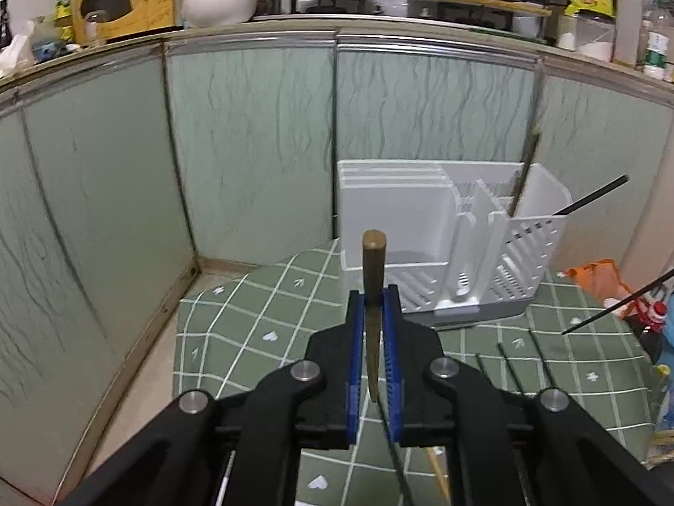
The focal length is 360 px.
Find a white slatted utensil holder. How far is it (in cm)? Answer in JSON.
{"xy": [457, 252], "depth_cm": 34.5}
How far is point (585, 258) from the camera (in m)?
0.882
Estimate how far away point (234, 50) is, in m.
0.705
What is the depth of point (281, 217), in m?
0.925
